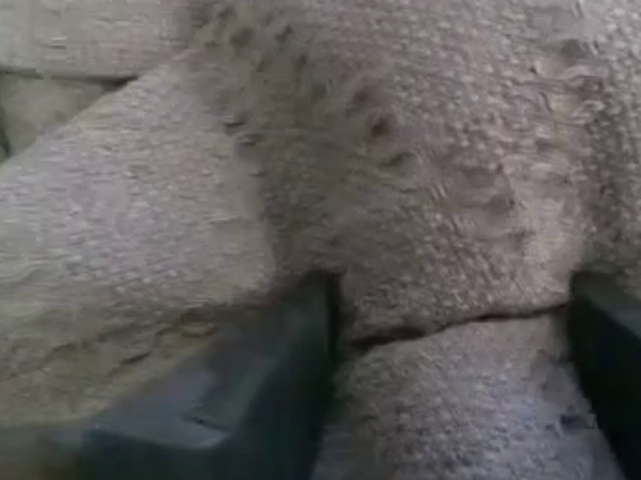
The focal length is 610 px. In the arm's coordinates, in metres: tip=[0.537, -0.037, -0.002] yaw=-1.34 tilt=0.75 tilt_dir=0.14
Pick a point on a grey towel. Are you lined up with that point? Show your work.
Grey towel: at (495, 86)
Spot straight below the gripper: (453, 297)
Error right in the picture ≈ 0.002 m
Error up in the picture ≈ 0.025 m
Picture right, in the arm's axes = (cos(yaw), sin(yaw)) = (cos(-1.34), sin(-1.34)) = (0.229, -0.973)
Picture up, in the arm's axes = (-sin(yaw), cos(yaw)) = (0.973, 0.229)
Move = error right × picture right + error up × picture up = 0.002 × (0.229, -0.973) + 0.025 × (0.973, 0.229) = (0.025, 0.004) m
Target = tip + move = (0.537, -0.037) + (0.025, 0.004) = (0.562, -0.033) m
Distance to move = √(0.025² + 0.004²) = 0.025 m
Lined up (within 0.02 m)? 0.025 ≥ 0.02, so no
